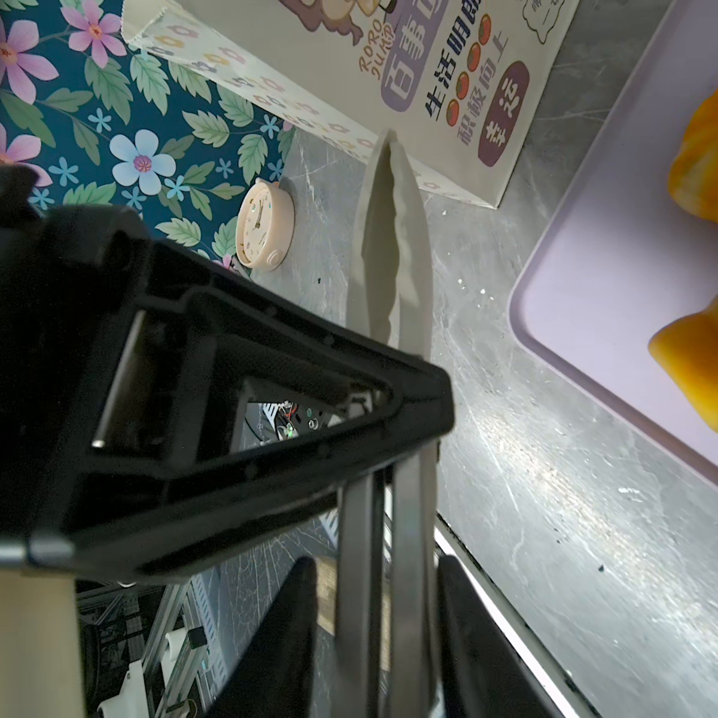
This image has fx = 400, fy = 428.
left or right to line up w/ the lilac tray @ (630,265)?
right
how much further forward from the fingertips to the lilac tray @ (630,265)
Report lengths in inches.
8
